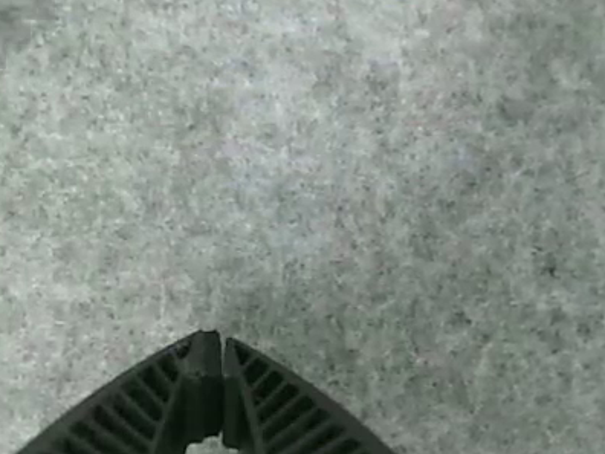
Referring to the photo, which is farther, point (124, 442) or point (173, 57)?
point (173, 57)

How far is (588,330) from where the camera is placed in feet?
0.443

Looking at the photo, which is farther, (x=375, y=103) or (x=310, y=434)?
(x=375, y=103)

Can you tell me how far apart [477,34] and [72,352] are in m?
0.103

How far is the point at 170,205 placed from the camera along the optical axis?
0.452 ft

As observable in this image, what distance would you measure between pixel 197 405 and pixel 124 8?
8.2 cm

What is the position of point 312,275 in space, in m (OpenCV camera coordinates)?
(0.002, 0.010, 0.136)

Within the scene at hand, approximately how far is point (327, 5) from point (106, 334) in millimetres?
80

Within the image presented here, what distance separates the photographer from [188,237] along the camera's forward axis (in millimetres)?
137

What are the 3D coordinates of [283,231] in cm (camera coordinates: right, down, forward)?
(-0.4, 0.1, 13.7)

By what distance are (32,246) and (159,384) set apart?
0.146ft

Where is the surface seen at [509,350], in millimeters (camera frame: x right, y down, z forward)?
(40, 24, 135)

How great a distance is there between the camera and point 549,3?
14.2 cm

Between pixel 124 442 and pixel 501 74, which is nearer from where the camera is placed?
pixel 124 442

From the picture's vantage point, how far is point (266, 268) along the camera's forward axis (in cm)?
13.6

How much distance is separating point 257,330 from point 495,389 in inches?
1.85

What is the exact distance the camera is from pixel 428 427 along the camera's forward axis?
13.3 cm

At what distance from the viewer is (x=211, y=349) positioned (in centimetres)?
12.4

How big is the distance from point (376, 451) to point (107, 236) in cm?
7.1

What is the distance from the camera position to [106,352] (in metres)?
0.135

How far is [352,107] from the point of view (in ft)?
0.459
